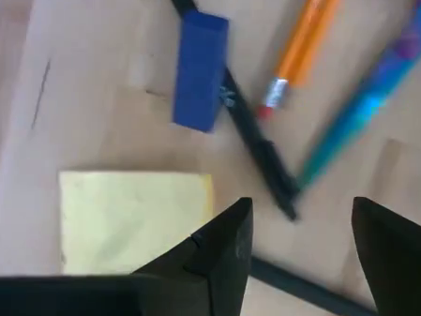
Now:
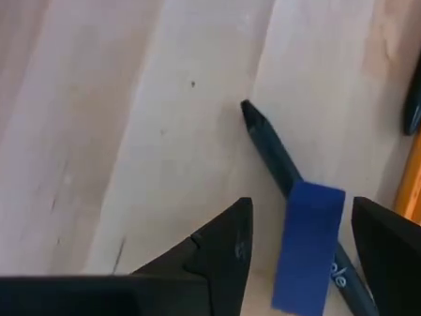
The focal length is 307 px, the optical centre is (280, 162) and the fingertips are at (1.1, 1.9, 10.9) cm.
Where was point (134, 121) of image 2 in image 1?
out of view
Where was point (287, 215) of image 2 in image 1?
[182, 35]
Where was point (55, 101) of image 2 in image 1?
out of view
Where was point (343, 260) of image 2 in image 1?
[229, 84]
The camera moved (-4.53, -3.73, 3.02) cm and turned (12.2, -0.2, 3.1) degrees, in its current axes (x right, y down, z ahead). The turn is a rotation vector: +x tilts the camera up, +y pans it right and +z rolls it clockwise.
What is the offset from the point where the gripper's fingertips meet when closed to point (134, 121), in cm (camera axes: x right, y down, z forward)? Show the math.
Same point in image 1: out of view, so can't triangulate
Depth ≈ 11.9 cm
Right of the camera = (x − centre x) × depth / focal length = (134 − 280) × 11.9 / 307 = -5.7 cm
Down from the camera = (y − centre y) × depth / focal length = (121 − 162) × 11.9 / 307 = -1.6 cm
Offset = (right, down, depth) − fingertips = (-5.7, -1.6, 11.9) − (1.1, 1.9, 10.9) = (-6.8, -3.5, 1.0) cm
Between the fingers? no
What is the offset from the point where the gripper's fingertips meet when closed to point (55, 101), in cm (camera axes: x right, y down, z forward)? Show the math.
Same point in image 1: out of view, so can't triangulate
Depth ≈ 11.7 cm
Right of the camera = (x − centre x) × depth / focal length = (55 − 280) × 11.7 / 307 = -8.6 cm
Down from the camera = (y − centre y) × depth / focal length = (101 − 162) × 11.7 / 307 = -2.3 cm
Offset = (right, down, depth) − fingertips = (-8.6, -2.3, 11.7) − (1.1, 1.9, 10.9) = (-9.7, -4.2, 0.8) cm
Between the fingers? no
